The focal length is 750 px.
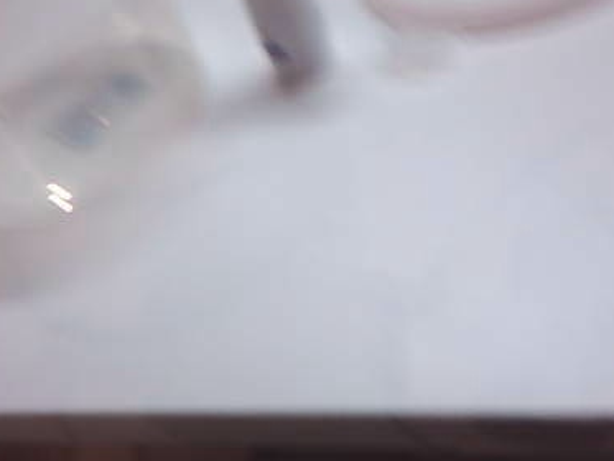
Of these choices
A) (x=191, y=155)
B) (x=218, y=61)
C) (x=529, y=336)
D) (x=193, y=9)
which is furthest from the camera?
(x=193, y=9)

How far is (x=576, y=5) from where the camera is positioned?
323 millimetres

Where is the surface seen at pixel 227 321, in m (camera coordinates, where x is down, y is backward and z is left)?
(0.033, -0.270, 0.029)

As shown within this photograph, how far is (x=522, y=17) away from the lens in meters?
0.328

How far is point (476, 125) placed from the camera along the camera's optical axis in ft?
0.969

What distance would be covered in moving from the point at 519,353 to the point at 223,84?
0.696ft

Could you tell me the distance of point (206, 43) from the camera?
15.97 inches

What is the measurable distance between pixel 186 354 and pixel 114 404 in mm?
30

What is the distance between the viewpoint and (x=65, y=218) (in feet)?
1.124

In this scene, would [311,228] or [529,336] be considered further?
[311,228]

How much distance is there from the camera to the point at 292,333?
25.8 cm

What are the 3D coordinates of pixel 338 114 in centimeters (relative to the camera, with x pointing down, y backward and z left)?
(-5.1, -32.8, -1.4)

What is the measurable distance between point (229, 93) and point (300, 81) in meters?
0.038

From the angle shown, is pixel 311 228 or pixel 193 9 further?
pixel 193 9

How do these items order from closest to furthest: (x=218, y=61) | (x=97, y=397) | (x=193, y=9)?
(x=97, y=397), (x=218, y=61), (x=193, y=9)

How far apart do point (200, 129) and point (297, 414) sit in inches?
6.50

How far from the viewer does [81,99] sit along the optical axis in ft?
1.097

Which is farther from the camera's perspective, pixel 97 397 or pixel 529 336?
pixel 97 397

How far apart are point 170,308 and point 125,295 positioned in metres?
0.024

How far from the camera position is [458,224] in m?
0.266

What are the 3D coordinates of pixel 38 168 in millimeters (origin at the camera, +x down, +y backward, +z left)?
(-30, -355, 129)

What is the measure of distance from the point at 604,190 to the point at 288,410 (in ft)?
0.419

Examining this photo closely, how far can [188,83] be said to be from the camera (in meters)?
0.384
